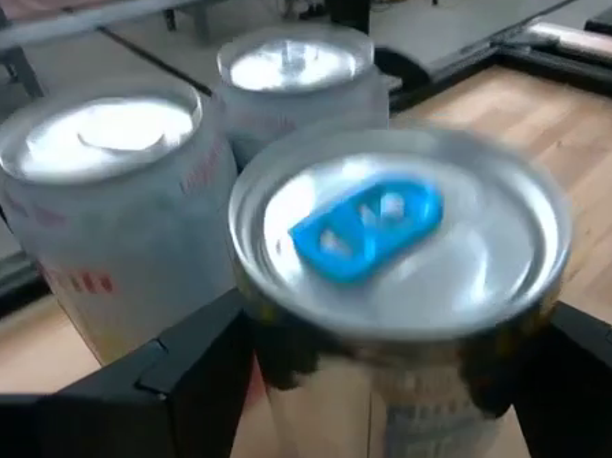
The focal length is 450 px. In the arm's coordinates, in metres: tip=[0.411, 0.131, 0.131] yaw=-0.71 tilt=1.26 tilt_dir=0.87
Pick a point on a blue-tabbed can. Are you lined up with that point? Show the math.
Blue-tabbed can: pixel (396, 270)
Going straight down, the gripper lands at: (364, 303)
Offset right in the image ≈ 0.003 m
Offset up in the image ≈ -0.022 m, after correcting for the viewing angle (in raw pixels, the point is above the landing spot)
Image right, in the arm's axes = (cos(yaw), sin(yaw)) = (cos(-0.71), sin(-0.71)) = (0.758, -0.652)
Image up, in the arm's axes = (-sin(yaw), cos(yaw)) = (0.652, 0.758)
Move = offset right * image right + offset up * image up = 0.003 * (0.758, -0.652) + (-0.022) * (0.652, 0.758) = (-0.012, -0.019) m
Goal = tip + move = (0.411, 0.131) + (-0.012, -0.019) = (0.399, 0.112) m
Length of the move = sqrt((-0.012)^2 + (-0.019)^2) = 0.022 m
Lined up (within 0.02 m)? 0.022 >= 0.02, so no
